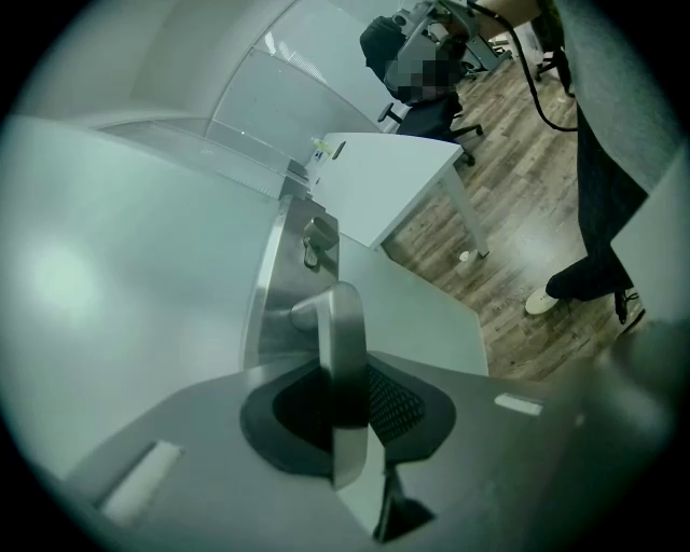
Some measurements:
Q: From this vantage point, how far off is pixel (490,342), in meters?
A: 0.558 m
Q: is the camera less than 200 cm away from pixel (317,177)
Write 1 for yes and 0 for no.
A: 1
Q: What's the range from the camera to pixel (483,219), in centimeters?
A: 72.8 cm
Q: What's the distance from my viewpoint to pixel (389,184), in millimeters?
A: 447 mm
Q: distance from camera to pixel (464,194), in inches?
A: 16.3 in
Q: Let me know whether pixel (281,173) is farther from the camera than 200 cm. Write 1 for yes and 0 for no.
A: 0
